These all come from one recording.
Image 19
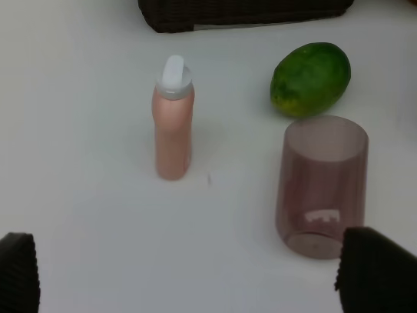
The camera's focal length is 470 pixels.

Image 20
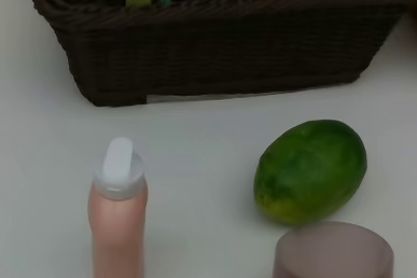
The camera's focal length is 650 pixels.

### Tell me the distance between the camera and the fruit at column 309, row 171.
16.3 inches

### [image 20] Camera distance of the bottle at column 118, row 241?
13.8 inches

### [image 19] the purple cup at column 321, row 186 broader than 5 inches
no

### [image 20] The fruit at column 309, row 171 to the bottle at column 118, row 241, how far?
5.6 inches

